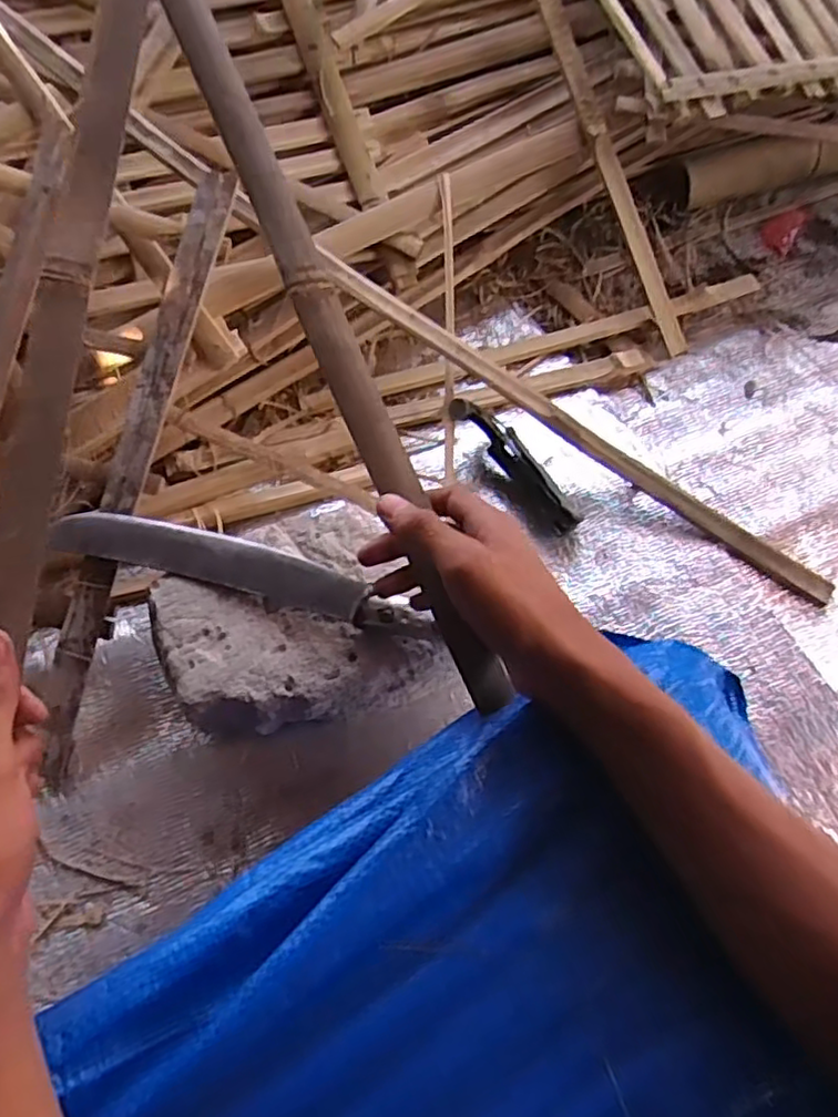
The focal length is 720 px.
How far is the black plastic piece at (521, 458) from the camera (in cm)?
66.8
